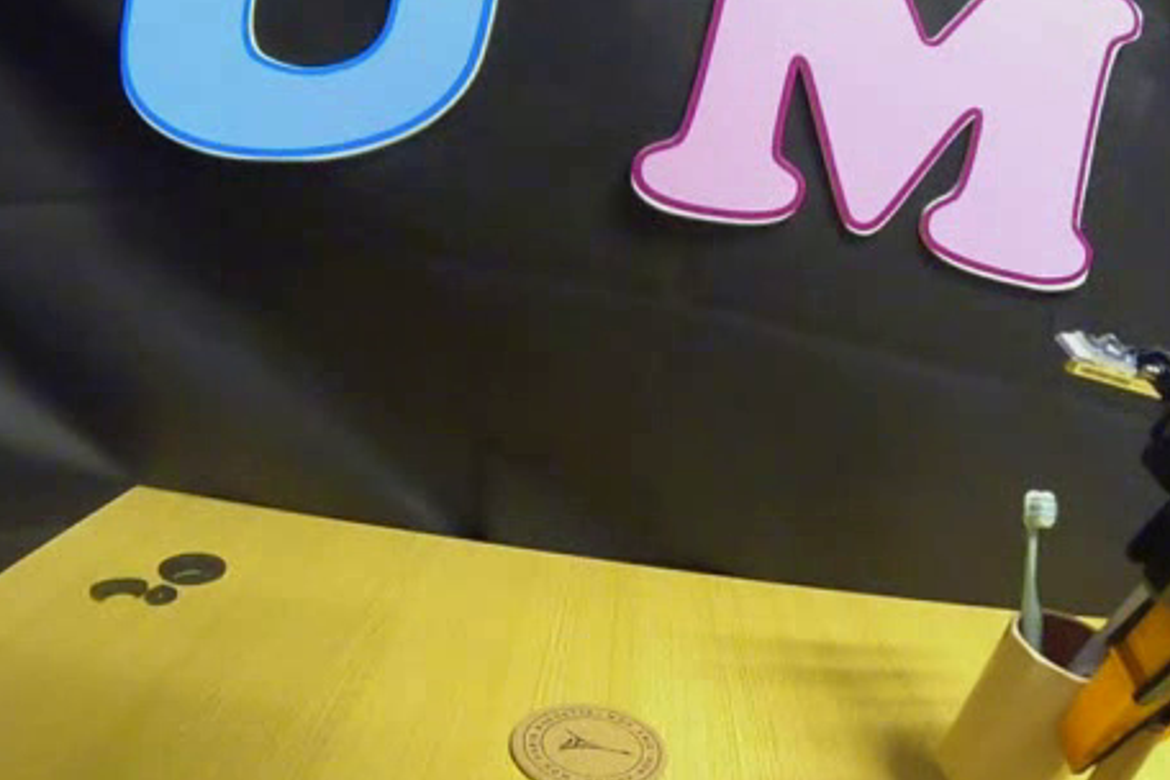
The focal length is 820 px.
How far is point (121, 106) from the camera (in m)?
0.447
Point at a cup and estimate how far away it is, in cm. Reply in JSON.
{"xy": [1012, 719], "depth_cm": 37.1}
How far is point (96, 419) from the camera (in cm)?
60.9
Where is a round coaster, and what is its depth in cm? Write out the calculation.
Location: (586, 753)
Opposite edges: (511, 753), (665, 753)
Size in pixels = 665 - 511 = 154 px
Real size ≈ 9.2 cm
Distance = focal length * real size / size in pixels = 820 * 9.2 / 154 = 49.0 cm
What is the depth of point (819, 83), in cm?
47.9
